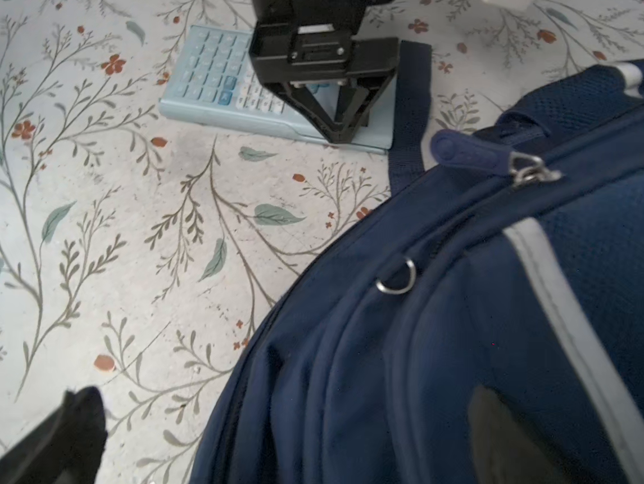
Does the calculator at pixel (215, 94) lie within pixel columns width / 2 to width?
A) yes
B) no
B) no
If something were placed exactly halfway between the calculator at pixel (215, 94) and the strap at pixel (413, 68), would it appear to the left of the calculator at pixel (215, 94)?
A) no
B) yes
A) no
